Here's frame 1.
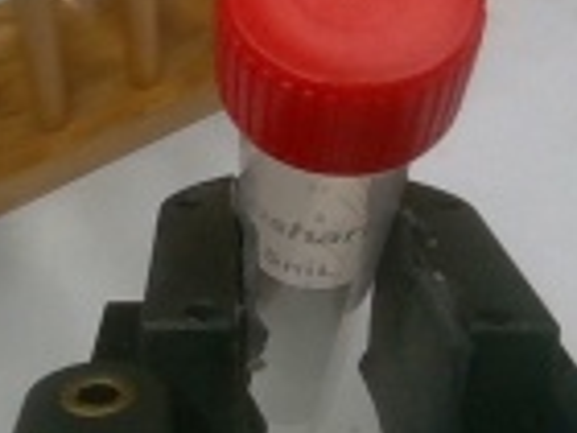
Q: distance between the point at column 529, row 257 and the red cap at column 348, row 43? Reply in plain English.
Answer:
I get 21.4 cm.
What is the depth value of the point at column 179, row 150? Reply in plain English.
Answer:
Its depth is about 27.1 cm.
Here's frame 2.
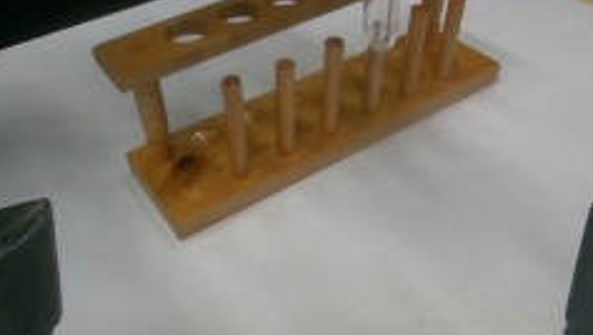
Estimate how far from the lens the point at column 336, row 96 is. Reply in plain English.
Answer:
Estimated at 30.0 cm.
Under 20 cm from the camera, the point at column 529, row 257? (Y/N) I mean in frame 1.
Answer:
N
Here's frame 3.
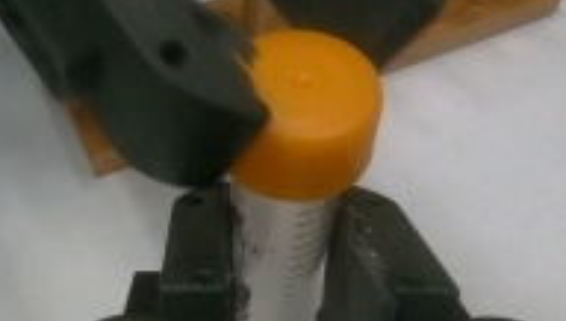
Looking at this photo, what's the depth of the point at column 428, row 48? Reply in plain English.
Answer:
About 30.5 cm from the camera.
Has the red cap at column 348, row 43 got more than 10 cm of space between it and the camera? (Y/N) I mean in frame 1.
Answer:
N
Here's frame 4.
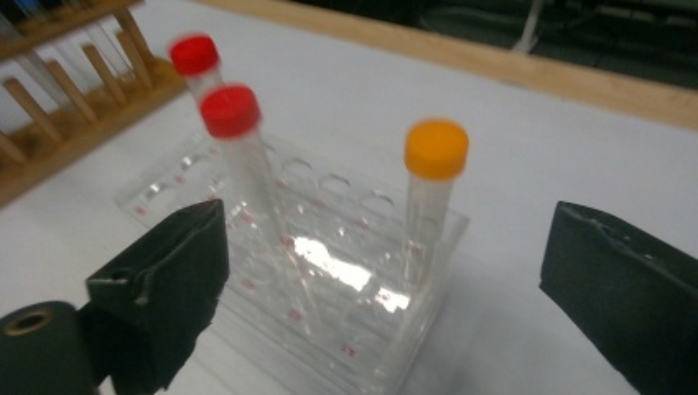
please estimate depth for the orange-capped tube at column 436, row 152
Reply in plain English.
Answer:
Somewhere near 11.4 cm.
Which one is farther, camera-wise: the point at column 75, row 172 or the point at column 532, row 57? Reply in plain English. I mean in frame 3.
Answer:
The point at column 532, row 57 sits farther back.
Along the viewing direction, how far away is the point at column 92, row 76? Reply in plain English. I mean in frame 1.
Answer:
I'd say 26.7 cm.
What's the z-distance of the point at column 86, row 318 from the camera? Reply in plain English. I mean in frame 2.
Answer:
About 24.6 cm from the camera.
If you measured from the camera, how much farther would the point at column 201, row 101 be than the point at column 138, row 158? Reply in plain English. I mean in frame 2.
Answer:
About 6.7 cm further away.
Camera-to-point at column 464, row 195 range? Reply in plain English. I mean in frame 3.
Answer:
26.2 cm or so.
